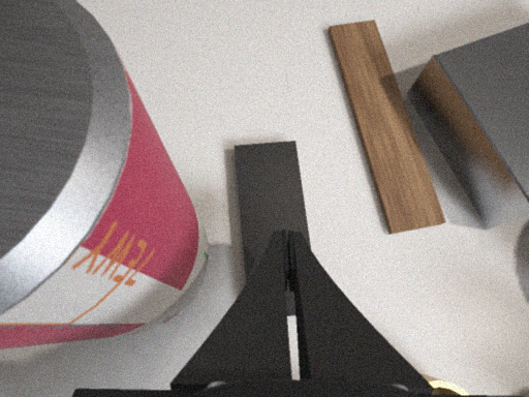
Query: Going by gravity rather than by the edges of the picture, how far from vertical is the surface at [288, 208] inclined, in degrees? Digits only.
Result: 90
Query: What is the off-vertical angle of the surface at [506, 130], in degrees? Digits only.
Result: 90
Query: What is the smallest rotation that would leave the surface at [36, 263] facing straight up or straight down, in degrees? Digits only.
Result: 45
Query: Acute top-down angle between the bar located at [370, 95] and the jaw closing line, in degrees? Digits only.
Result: 78
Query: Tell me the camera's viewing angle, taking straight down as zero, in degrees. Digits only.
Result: 18
